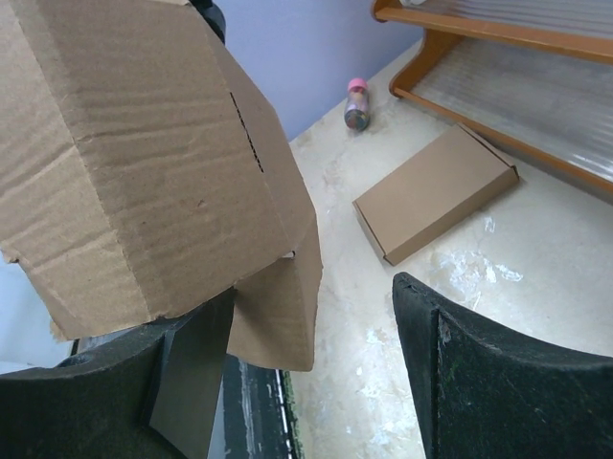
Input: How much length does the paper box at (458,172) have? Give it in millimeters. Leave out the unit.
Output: 208
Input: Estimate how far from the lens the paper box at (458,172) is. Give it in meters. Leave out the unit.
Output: 0.52
